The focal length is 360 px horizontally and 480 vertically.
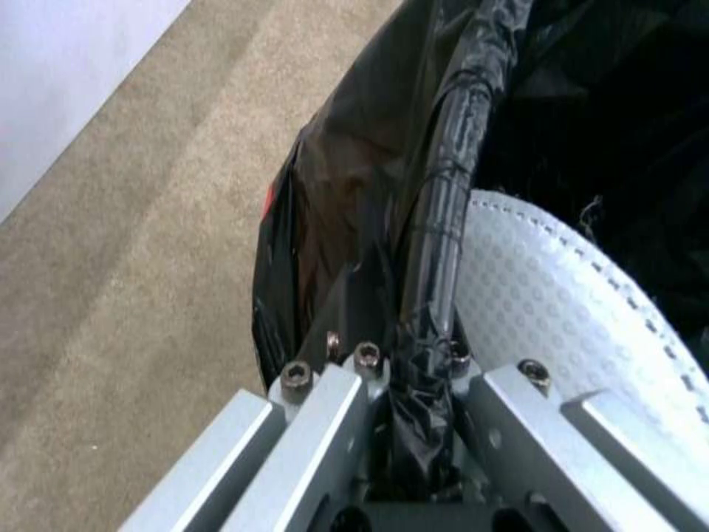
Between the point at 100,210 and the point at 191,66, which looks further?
the point at 191,66

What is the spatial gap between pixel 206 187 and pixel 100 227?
136 mm

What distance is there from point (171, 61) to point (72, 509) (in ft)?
1.58

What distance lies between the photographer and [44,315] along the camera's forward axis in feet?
1.27

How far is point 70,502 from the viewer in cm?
33.9

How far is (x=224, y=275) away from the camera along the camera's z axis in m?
0.48

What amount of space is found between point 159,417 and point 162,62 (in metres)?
0.42

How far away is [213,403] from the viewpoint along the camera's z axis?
16.39 inches

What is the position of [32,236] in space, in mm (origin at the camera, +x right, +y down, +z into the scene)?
(-368, -23, 411)

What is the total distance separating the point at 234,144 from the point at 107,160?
170 mm

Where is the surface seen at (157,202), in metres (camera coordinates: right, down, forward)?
(-0.263, -0.061, 0.484)

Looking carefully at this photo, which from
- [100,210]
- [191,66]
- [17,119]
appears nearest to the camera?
[17,119]

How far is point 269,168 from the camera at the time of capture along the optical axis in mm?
574

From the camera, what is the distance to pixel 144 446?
1.237 ft

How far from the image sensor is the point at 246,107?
1.983 ft

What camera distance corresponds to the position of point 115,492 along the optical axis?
354 mm

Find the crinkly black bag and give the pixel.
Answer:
[384, 222]

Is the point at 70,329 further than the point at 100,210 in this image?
No
